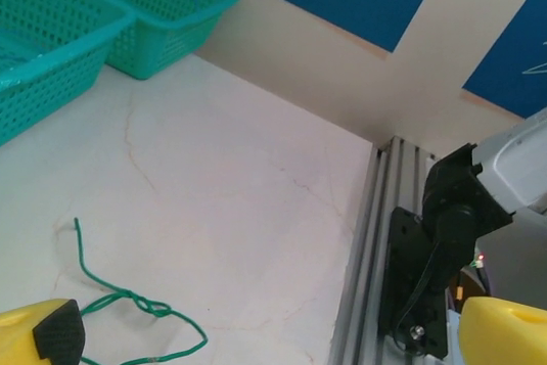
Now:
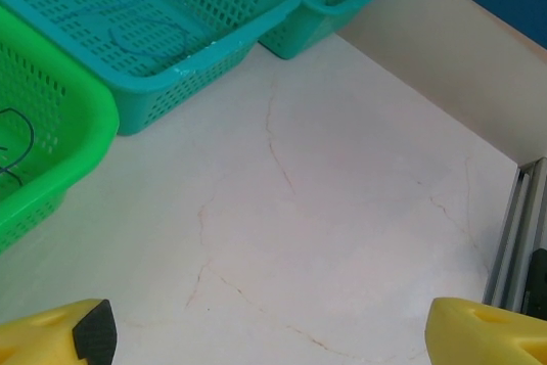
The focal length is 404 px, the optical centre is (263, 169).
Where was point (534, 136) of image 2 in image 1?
[383, 119]
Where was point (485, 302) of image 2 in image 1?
[352, 259]
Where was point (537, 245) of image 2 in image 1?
[395, 205]
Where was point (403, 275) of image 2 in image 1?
[272, 249]
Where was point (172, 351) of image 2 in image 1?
hidden
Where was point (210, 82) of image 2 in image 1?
[59, 105]
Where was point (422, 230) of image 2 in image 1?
[289, 208]
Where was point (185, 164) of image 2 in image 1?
[36, 182]
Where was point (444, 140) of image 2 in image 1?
[304, 132]
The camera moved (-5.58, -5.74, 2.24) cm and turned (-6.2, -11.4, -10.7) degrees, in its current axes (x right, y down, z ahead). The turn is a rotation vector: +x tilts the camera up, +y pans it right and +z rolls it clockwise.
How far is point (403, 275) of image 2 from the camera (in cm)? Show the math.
In image 1: (272, 249)
Lens distortion: small
With the camera's turn undone = (272, 249) rotated by (6.2, 11.4, 10.7) degrees = (341, 213)
Parallax in x = 341 - 403 = -62 px
Pixels from centre = 341 - 263 = 78 px
Depth = (focal length · move right - pixels from centre · move ahead) / parallax = (404 · (-5.58) - 78 · 2.24) / (-62) = (-2254.32 - 174.72) / (-62) = -2429.04 / (-62) = 39.2 cm
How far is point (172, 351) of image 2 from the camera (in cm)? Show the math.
In image 1: hidden, so can't triangulate
Depth ≈ 28.1 cm
